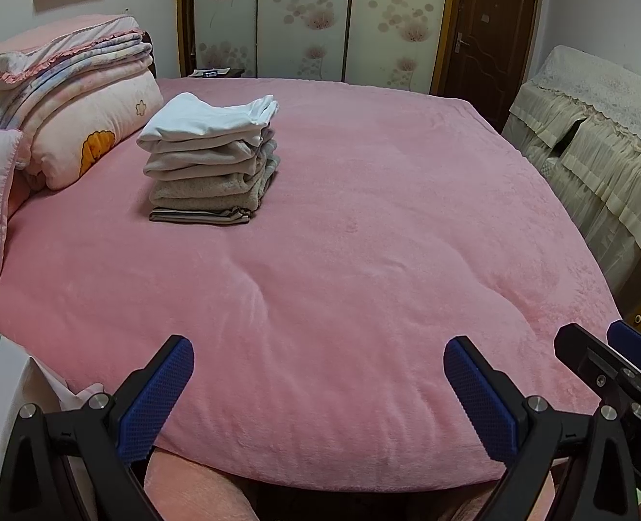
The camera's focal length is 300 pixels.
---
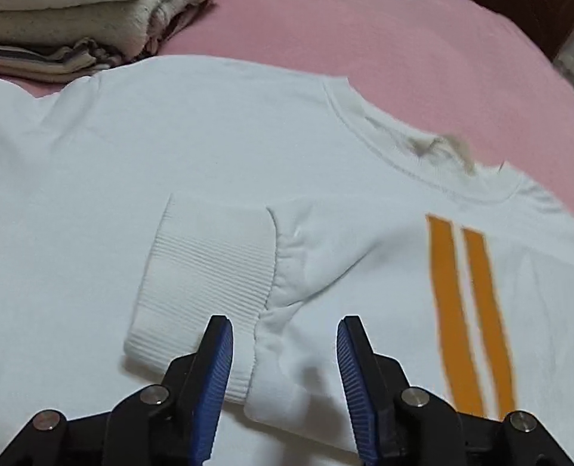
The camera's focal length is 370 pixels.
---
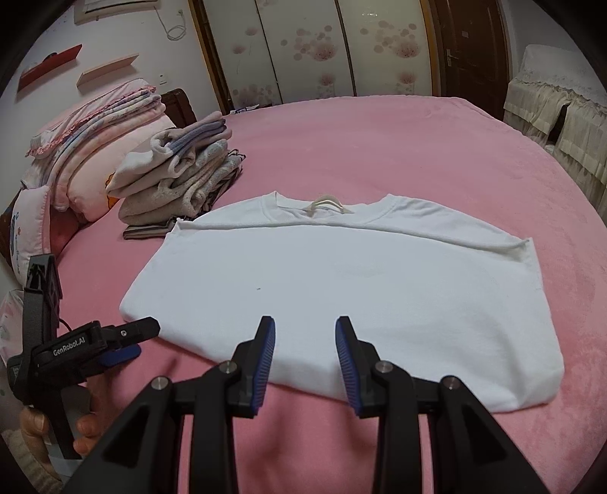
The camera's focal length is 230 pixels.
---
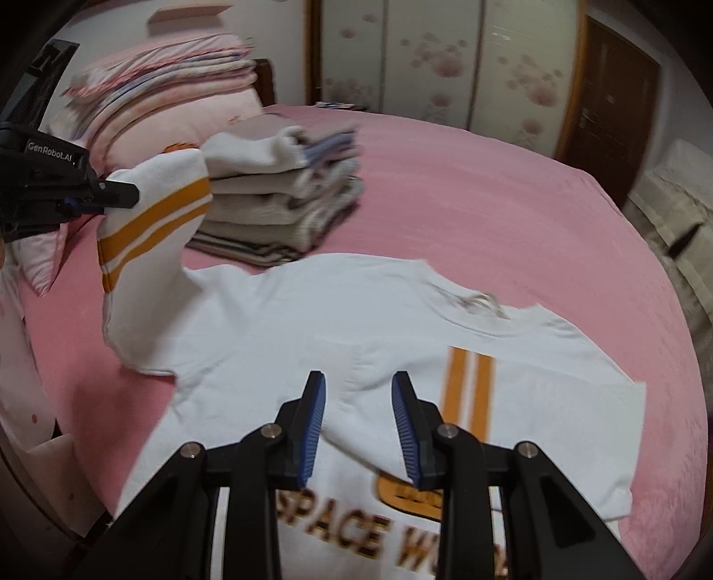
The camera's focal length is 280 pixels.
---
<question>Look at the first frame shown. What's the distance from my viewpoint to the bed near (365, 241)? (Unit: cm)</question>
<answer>The camera is 52.9 cm from the bed near (365, 241).</answer>
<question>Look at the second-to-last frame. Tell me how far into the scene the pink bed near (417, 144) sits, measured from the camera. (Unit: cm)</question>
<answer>It's 42.4 cm away.</answer>
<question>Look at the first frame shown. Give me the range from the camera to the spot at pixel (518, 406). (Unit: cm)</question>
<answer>Close to 6.5 cm.</answer>
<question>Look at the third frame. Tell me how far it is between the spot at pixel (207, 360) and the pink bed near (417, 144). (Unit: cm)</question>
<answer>roughly 54.2 cm</answer>
